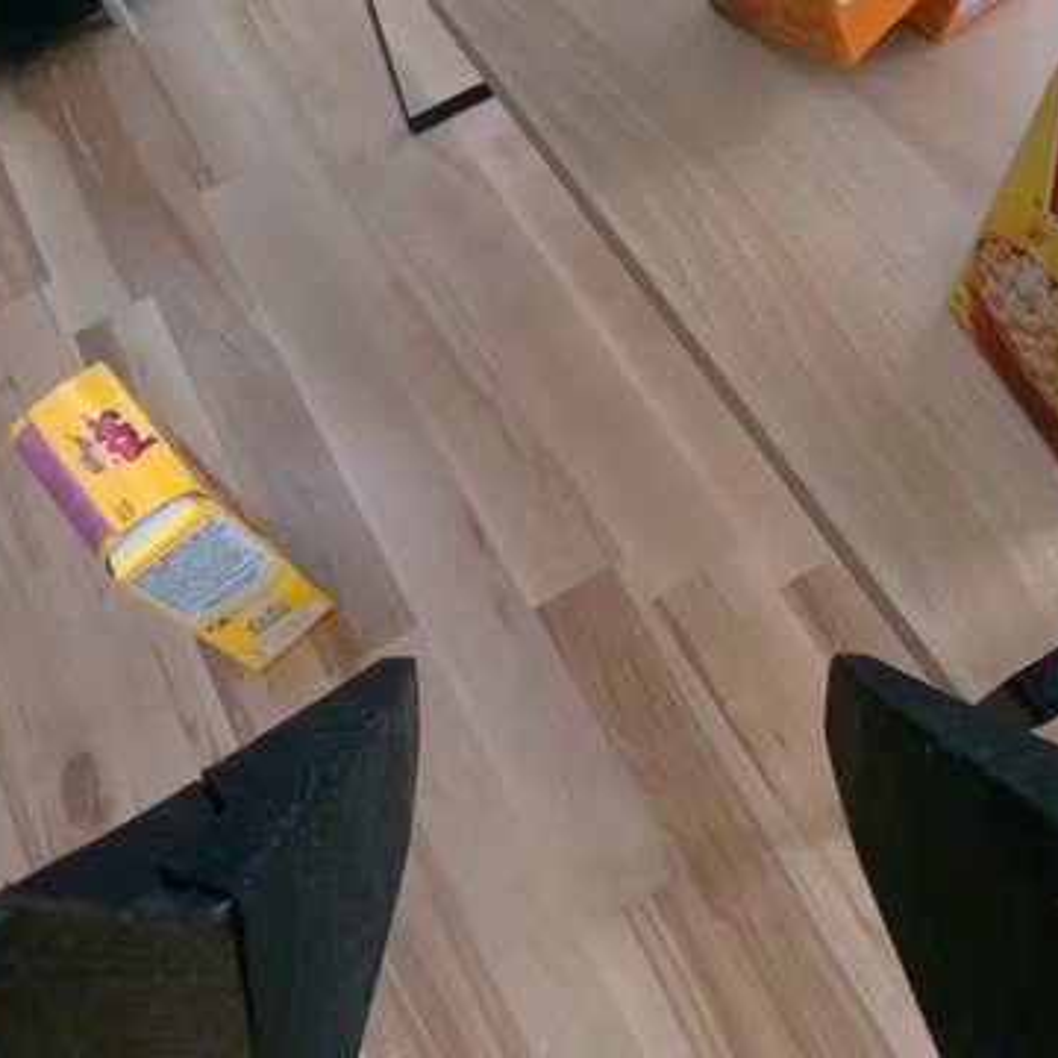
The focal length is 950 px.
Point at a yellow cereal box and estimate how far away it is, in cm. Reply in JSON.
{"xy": [177, 545], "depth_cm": 29.9}
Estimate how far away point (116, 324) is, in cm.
48.4
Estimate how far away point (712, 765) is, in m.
0.367
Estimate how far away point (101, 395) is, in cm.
31.2
